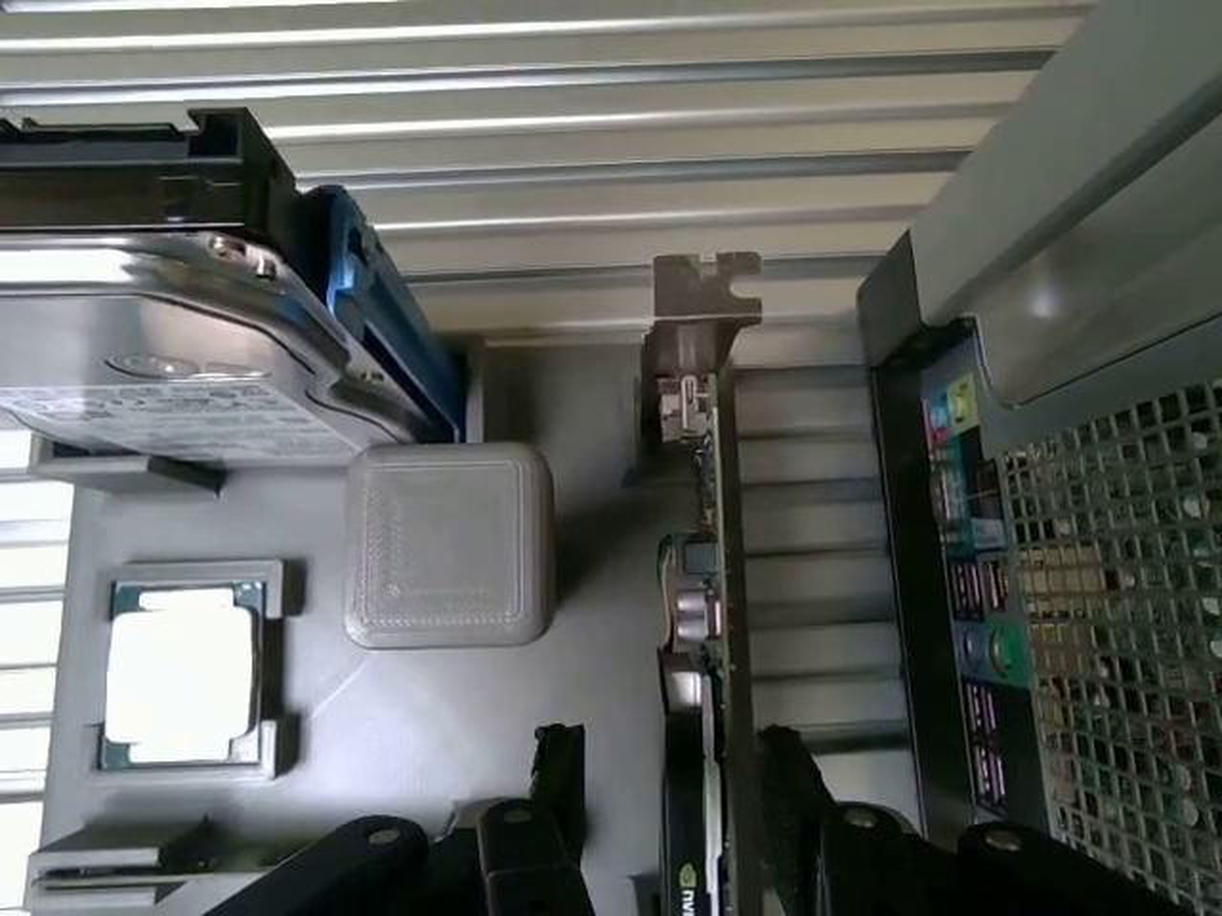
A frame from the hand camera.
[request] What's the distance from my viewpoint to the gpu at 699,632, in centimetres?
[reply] 17.1
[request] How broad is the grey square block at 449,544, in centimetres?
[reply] 2.9
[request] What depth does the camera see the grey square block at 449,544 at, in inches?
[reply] 4.1
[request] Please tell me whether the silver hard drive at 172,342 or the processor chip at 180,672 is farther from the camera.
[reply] processor chip
